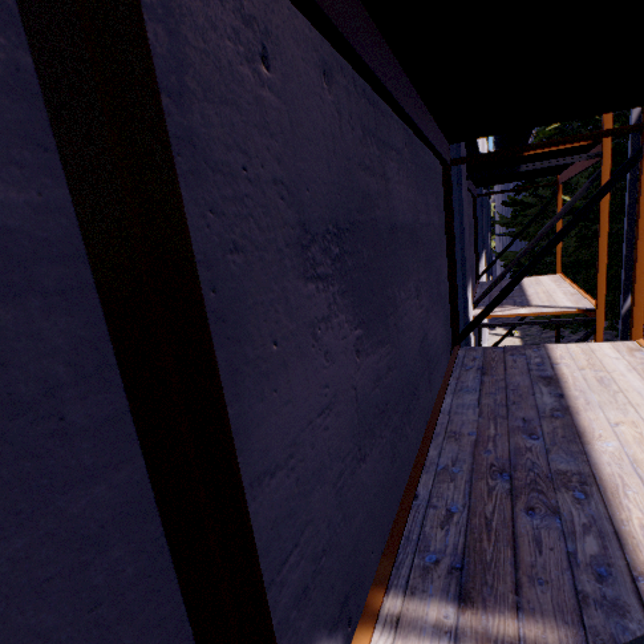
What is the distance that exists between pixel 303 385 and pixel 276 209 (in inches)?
20.6

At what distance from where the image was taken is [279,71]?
1.31m

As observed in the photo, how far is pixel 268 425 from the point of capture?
111 cm

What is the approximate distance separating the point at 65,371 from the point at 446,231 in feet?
14.9

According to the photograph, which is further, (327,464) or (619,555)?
(619,555)

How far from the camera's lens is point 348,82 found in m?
1.91

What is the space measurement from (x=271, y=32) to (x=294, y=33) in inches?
6.9

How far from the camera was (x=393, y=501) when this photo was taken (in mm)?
2262

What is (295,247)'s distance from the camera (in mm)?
1326

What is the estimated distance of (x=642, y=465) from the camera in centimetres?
212

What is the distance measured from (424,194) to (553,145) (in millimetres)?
1568

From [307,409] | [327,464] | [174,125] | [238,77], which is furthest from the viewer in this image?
[327,464]

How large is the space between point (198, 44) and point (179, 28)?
6 cm

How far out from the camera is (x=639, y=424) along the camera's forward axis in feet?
8.36

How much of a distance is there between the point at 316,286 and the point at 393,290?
3.71 ft

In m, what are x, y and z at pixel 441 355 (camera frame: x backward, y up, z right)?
(-4.36, -0.36, 1.25)

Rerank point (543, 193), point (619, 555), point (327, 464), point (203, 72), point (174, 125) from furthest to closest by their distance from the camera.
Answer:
1. point (543, 193)
2. point (619, 555)
3. point (327, 464)
4. point (203, 72)
5. point (174, 125)

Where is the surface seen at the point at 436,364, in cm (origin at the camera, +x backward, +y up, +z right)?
(-397, -42, 110)

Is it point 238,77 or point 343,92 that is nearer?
point 238,77

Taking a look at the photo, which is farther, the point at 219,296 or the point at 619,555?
the point at 619,555

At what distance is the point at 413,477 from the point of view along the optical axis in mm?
2301

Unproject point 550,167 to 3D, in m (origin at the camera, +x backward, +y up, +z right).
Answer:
(-7.79, 2.75, 4.15)

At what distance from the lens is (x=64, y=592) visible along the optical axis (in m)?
0.58
